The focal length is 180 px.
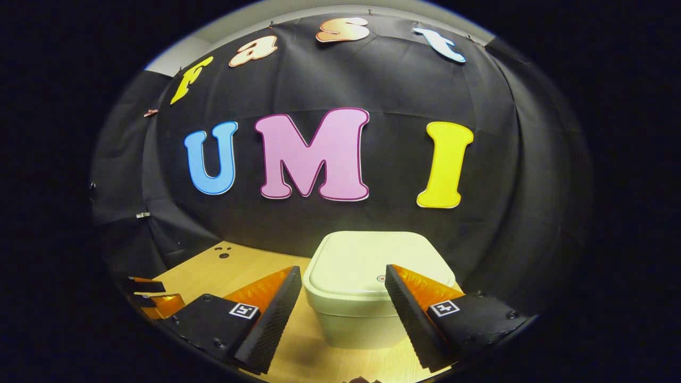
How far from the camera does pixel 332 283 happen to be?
0.179m

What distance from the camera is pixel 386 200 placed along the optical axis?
1.627 ft

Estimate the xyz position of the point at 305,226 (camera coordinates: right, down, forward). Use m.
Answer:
(-0.127, 0.120, 0.587)

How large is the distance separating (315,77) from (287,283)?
21.85 inches

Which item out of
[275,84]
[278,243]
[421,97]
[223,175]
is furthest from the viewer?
[278,243]

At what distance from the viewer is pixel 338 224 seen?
21.84 inches

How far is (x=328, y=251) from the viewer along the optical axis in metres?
0.260

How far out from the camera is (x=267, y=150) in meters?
0.481

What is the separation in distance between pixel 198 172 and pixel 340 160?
586 millimetres

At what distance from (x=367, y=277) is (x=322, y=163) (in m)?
0.370

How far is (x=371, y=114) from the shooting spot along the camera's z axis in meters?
0.411

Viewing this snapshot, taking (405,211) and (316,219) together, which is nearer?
(405,211)

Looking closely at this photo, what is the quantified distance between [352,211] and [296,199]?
0.186m

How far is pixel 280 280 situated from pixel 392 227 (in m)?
0.468

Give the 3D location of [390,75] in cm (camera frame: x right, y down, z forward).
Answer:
(14.3, -39.8, 35.8)

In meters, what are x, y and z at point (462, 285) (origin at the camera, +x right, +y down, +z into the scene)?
(0.598, 0.495, 0.568)

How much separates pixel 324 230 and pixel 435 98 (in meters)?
0.602

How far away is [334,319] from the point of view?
0.581ft

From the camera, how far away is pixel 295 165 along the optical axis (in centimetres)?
49.0

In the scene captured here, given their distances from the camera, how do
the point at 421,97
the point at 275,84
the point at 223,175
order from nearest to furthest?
1. the point at 421,97
2. the point at 275,84
3. the point at 223,175

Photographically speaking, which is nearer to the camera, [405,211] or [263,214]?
[405,211]

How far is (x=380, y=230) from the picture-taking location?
1.766 ft

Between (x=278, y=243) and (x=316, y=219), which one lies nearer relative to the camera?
(x=316, y=219)
